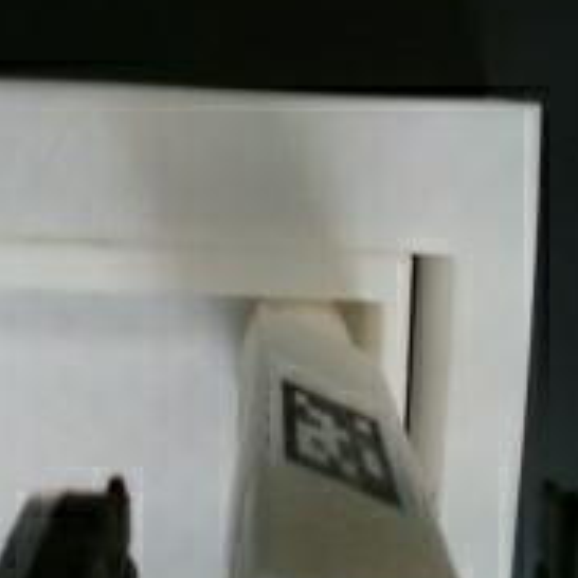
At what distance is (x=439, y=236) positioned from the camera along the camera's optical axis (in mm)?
117

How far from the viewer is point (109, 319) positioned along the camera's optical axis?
144mm

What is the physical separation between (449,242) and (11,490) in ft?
0.421

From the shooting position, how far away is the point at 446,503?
12.8 cm

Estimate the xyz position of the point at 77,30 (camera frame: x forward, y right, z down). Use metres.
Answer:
(0.135, -0.056, -0.039)

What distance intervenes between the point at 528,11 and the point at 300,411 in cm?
10.0

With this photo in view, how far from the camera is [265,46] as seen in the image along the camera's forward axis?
13.7 cm

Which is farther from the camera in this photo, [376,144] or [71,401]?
[71,401]

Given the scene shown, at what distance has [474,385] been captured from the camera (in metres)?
0.123

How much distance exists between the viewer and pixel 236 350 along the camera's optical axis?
147mm

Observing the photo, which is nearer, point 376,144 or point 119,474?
point 376,144

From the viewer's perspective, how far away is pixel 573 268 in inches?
5.88

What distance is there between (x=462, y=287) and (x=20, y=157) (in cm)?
10.1

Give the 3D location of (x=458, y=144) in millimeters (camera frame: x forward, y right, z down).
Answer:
(115, 39, -19)

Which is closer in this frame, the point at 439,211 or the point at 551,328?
the point at 439,211

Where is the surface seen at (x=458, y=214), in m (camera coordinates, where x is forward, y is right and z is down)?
(0.117, 0.040, -0.010)

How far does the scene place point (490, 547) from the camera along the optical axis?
0.130 meters

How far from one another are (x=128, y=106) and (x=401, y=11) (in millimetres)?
75

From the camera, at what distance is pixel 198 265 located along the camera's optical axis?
4.57 inches

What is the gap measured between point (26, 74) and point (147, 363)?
0.054 metres
